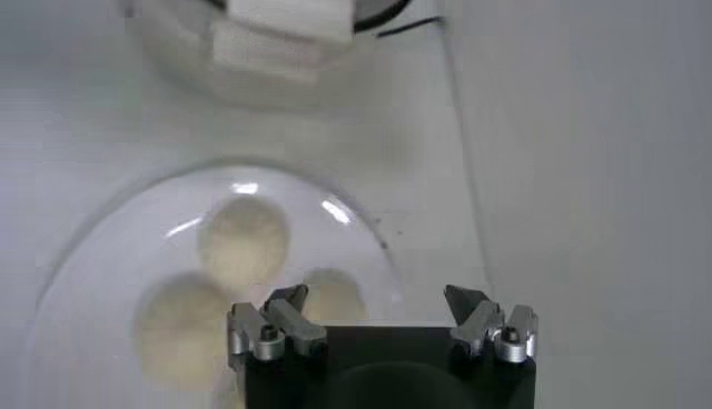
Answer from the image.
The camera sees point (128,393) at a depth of 0.30 metres.
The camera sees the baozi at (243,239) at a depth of 0.35 metres.
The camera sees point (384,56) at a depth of 0.45 metres.
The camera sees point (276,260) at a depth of 0.36 metres.
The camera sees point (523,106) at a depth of 0.46 metres.
